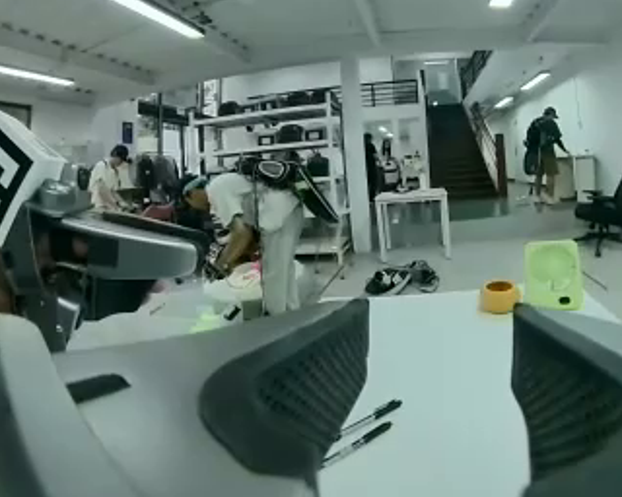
**How much farther off is point x=177, y=55 than point x=549, y=212?**
3.1 feet

**Compute the norm of the vector from point x=549, y=212 to point x=201, y=70.**
17.9 feet

**Which one's further back, point x=455, y=63 or point x=195, y=309?**
point x=455, y=63

**Tell me the distance from the viewpoint to point x=201, y=70.**
13.7 feet

